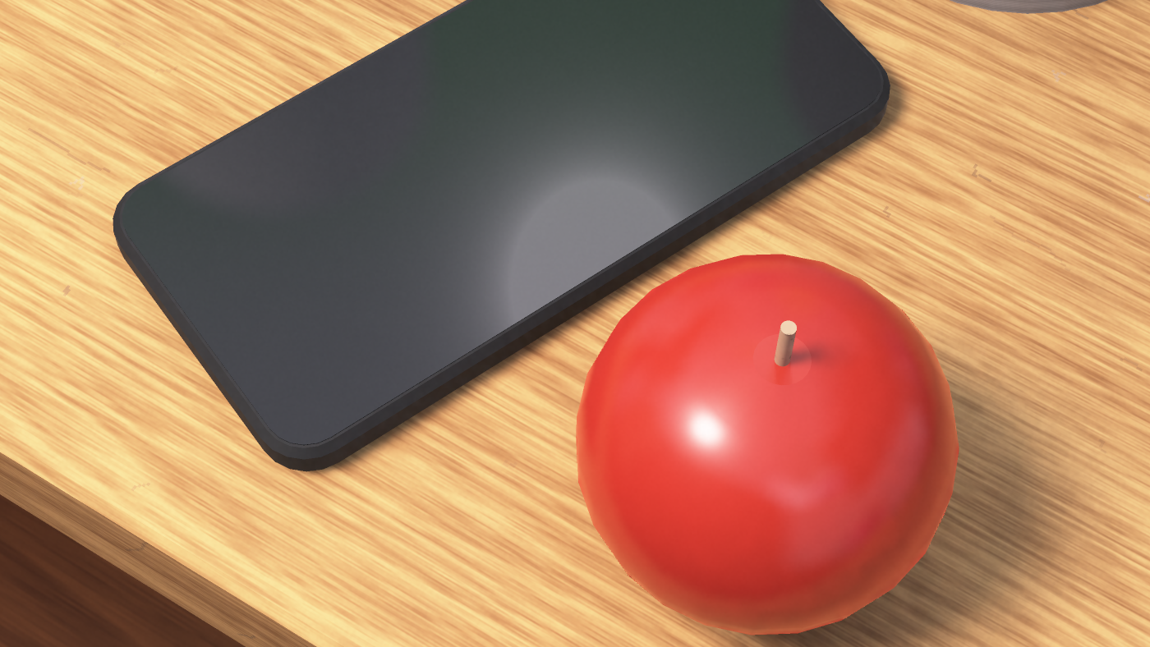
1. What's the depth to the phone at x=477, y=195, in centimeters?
42.5
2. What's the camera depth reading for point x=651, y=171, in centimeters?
42.9
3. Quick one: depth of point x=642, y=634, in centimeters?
39.1
